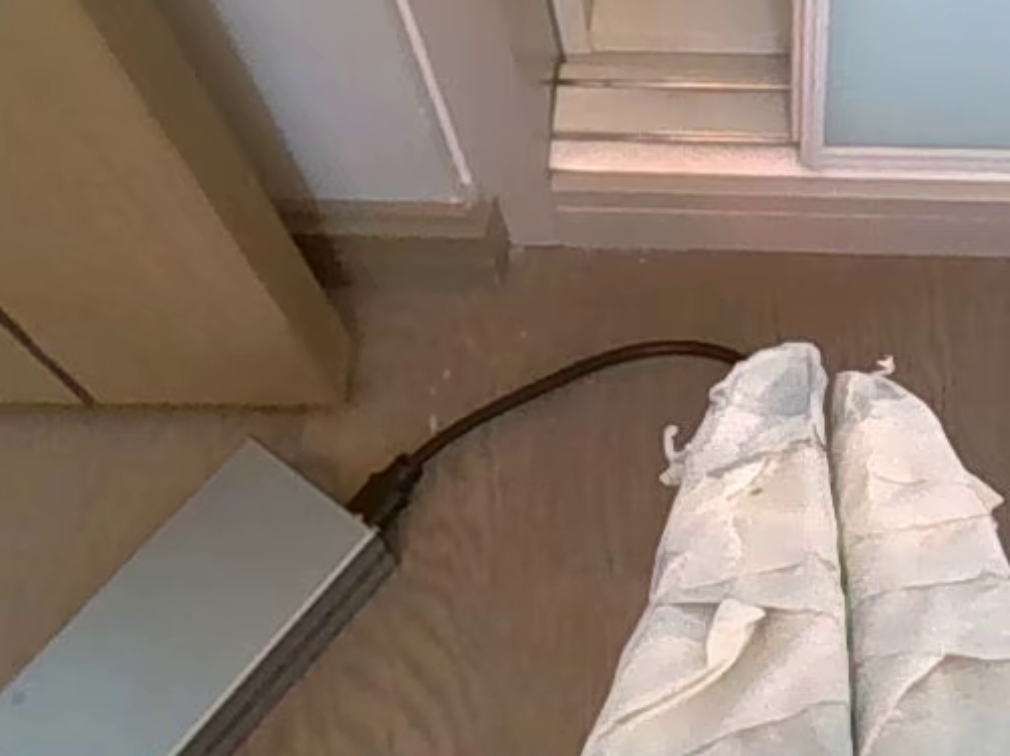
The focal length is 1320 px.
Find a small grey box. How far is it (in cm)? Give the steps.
Position in the image: (180, 652)
Opposite edges: (112, 580), (259, 718)
Span in the image = sqrt((259 - 112)**2 + (718 - 580)**2) = 202 px
Real span ~ 10.9 cm
Depth = focal length * real span / span in the image = 1320 * 10.9 / 202 = 71.2 cm
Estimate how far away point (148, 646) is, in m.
0.690
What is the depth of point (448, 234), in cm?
79.5
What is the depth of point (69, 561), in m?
0.774
